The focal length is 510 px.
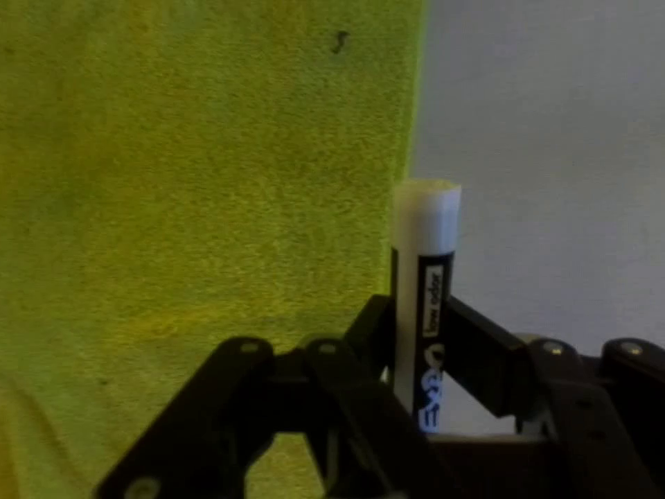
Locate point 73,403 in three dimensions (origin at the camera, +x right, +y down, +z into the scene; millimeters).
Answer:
(-149, 89, 289)

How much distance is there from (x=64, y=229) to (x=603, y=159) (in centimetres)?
25.6

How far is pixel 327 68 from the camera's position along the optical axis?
21.8cm

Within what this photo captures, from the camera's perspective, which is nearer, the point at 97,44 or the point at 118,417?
the point at 97,44

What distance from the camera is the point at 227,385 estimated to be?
0.108 metres

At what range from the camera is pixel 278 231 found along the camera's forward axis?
0.243 m

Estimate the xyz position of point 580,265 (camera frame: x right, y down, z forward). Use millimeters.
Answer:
(113, 7, 235)

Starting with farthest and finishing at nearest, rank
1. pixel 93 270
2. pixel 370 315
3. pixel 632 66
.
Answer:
pixel 93 270 → pixel 632 66 → pixel 370 315

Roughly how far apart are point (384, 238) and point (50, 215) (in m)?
0.168

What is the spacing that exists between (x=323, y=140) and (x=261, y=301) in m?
0.086

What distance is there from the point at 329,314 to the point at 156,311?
0.300ft

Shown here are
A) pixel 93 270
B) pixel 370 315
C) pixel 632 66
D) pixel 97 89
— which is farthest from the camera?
pixel 93 270

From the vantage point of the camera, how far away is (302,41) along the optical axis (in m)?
0.216

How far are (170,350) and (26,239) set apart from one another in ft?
0.307

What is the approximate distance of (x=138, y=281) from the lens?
0.853 ft

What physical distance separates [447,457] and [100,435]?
0.268 metres

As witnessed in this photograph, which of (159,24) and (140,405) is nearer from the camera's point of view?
(159,24)

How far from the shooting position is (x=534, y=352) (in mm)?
123

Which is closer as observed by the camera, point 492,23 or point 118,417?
point 492,23

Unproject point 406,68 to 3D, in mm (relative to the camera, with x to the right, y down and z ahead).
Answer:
(31, -76, 215)

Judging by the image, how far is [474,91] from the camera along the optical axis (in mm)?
217

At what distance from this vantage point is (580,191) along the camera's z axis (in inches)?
8.86

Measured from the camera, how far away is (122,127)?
0.775 ft
